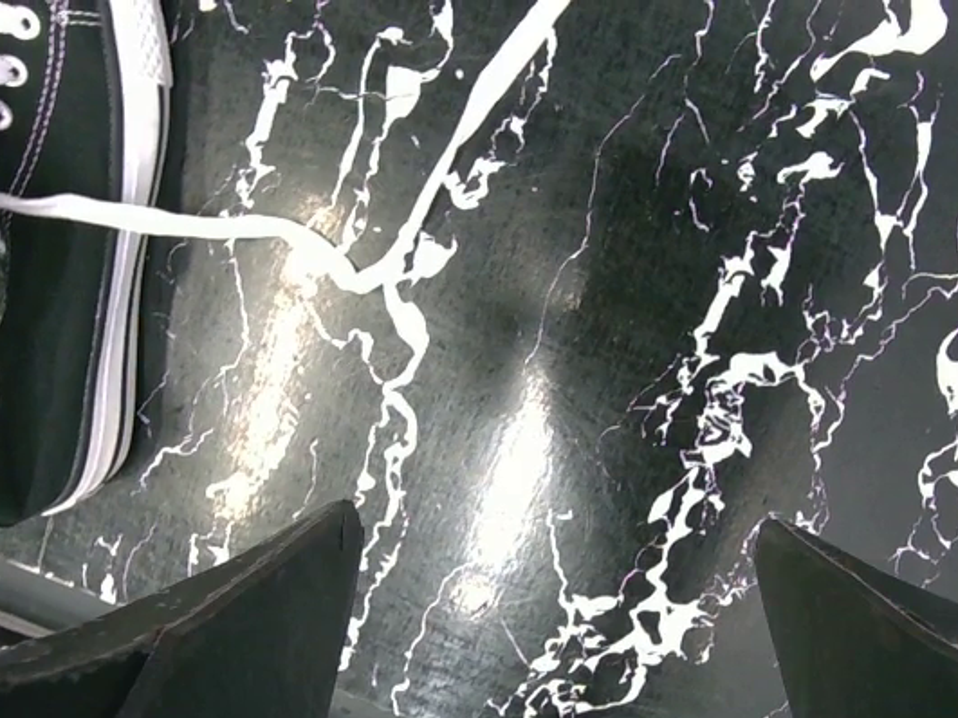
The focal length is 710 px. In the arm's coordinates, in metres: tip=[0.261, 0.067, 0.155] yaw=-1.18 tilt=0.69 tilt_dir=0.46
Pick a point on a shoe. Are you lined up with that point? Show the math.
Shoe: at (73, 73)
Spot straight below the gripper: (575, 423)
Error right in the image: about -0.171 m
Error up in the image: about 0.128 m
Image right, in the arm's axes = (cos(yaw), sin(yaw)) = (cos(-1.18), sin(-1.18)) = (0.381, -0.925)
Image up, in the arm's axes = (-sin(yaw), cos(yaw)) = (0.925, 0.381)
Move = error right * image right + error up * image up = -0.171 * (0.381, -0.925) + 0.128 * (0.925, 0.381) = (0.053, 0.207) m
Goal = tip + move = (0.261, 0.067) + (0.053, 0.207) = (0.314, 0.274) m
Length of the move = sqrt(0.053^2 + 0.207^2) = 0.214 m
Lined up (within 0.02 m)? 0.214 >= 0.02, so no
